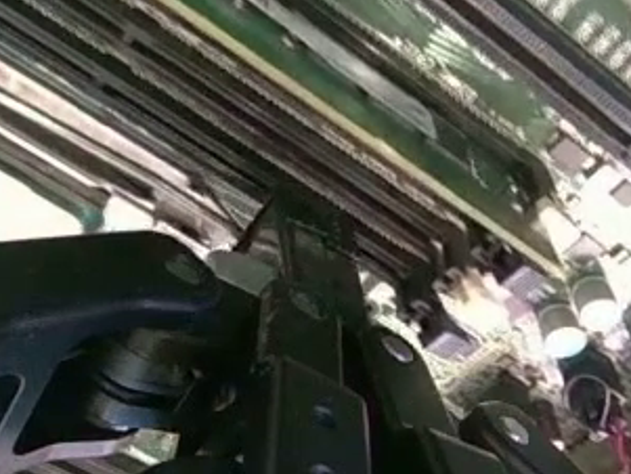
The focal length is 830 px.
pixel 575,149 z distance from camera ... 6.3 in.
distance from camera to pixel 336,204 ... 6.5 in.
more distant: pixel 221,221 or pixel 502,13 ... Pixel 221,221.
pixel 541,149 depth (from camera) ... 6.3 in.
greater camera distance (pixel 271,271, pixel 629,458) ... Pixel 629,458.
